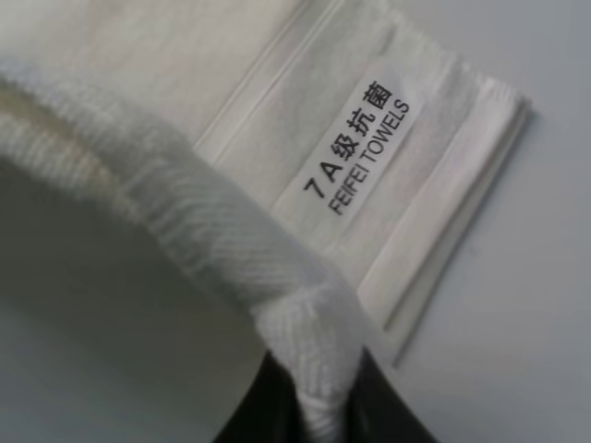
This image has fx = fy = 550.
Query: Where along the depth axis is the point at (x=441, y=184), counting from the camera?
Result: Around 24.9 centimeters
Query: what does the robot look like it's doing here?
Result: it looks like it's gripping and lifting part of a white towel, maybe to fold or unfold it.
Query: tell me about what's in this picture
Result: white fabric with a printed label lies on a plain, light grey surface. a blurry strip of white cloth curves across the front, down to the dark gripper tips at the bottom edge. the label has dark chinese characters and the words "feifei towels" on it.
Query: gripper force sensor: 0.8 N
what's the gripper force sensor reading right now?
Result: the gripper force sensor reads 0.8 N.
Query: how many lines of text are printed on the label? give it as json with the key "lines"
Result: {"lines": 2}
